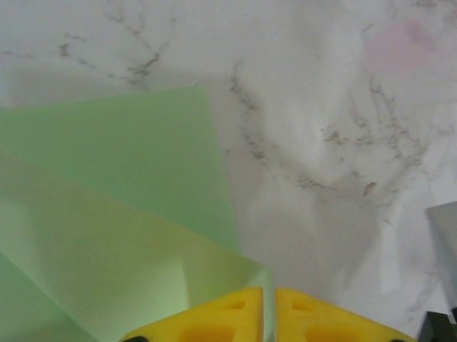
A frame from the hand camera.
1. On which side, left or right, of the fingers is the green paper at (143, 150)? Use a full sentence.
To center on the green paper at (143, 150), the arm must translate left.
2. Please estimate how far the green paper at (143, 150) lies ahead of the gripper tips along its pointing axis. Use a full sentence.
Only counting the approach direction, the green paper at (143, 150) is forward of the fingertip plane by 1.0 inches.
